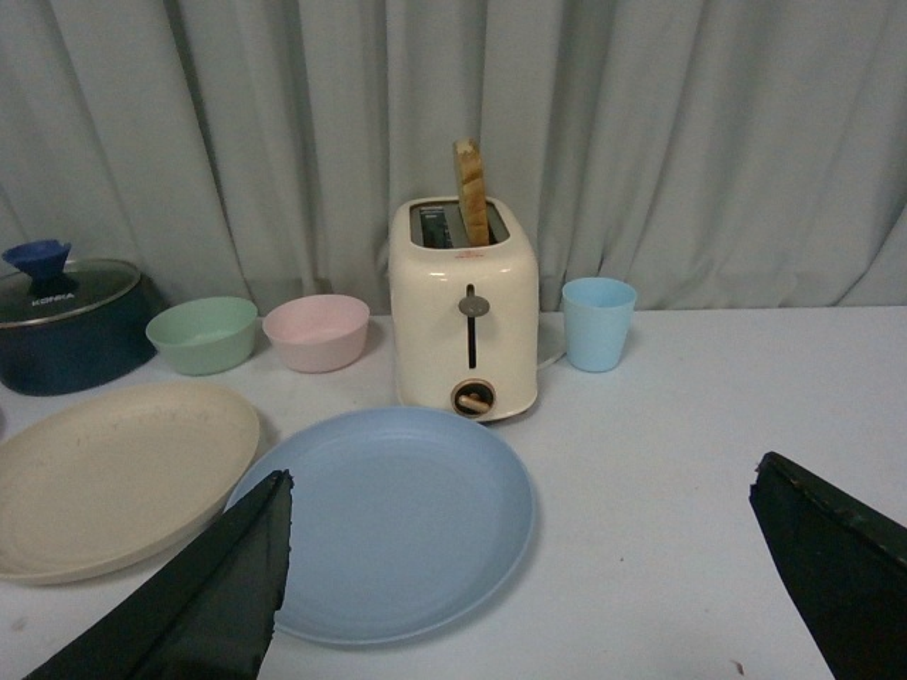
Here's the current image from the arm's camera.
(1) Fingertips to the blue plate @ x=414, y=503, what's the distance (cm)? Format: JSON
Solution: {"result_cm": 36.0}
